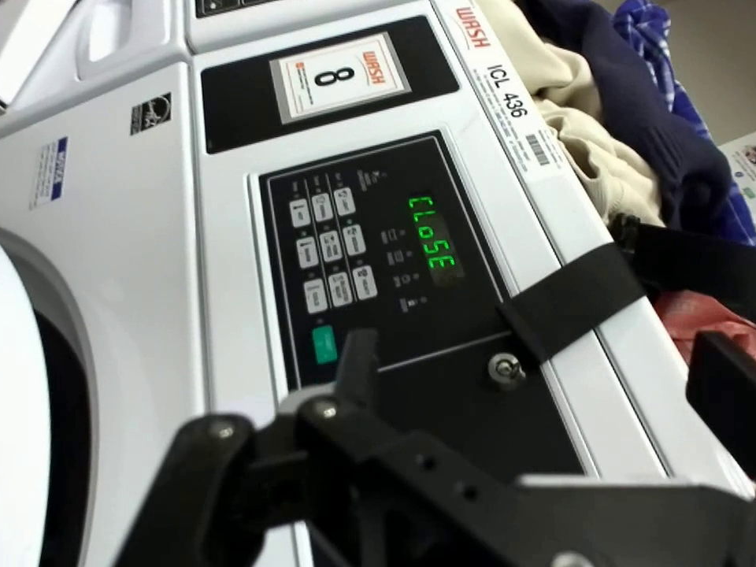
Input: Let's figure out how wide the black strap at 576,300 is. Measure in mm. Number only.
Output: 39
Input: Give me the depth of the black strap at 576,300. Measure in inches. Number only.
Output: 12.8
